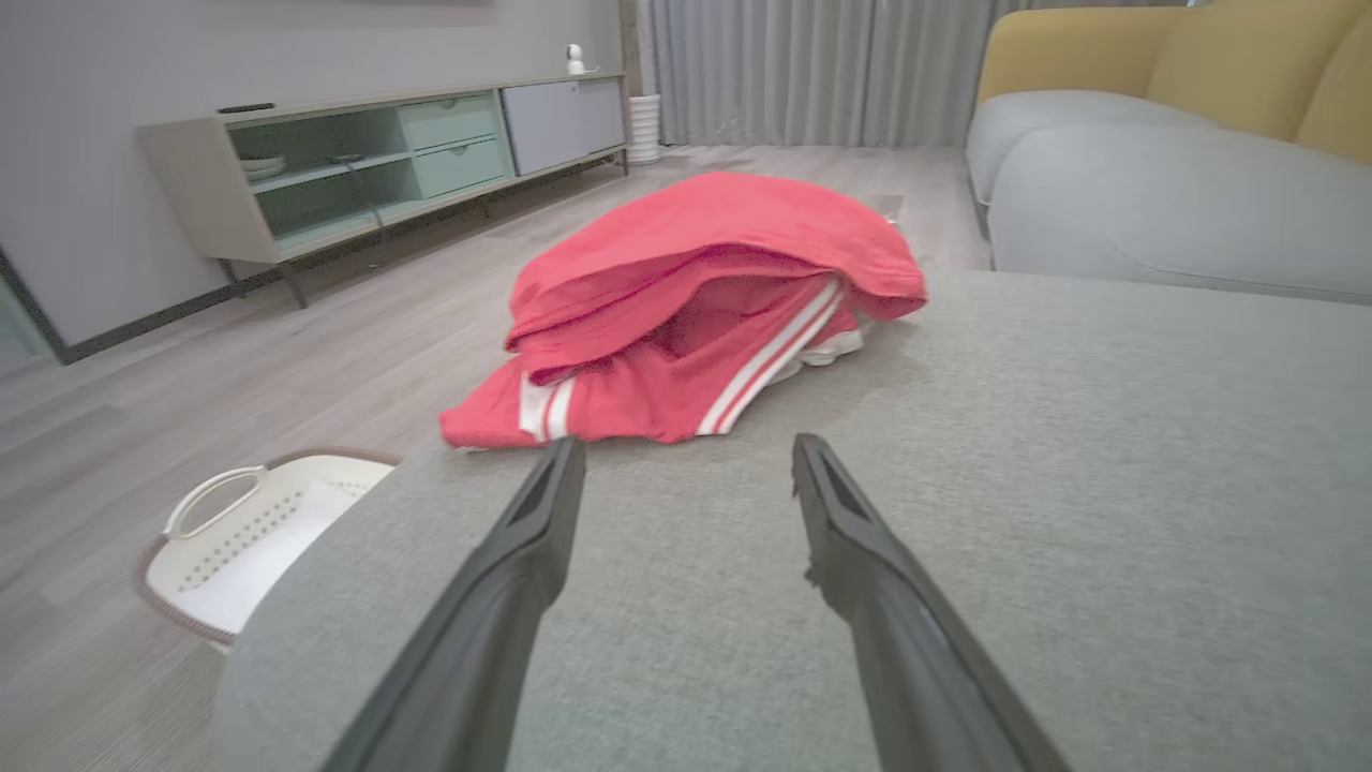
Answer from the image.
nearer the camera, the white laundry basket at (202, 593) or the yellow back cushion at (1246, 52): The white laundry basket.
real length of the red cloth at (712, 285): 24.2 cm.
closest to lens, the red cloth at (712, 285) or the grey cushion at (1197, 207): The red cloth.
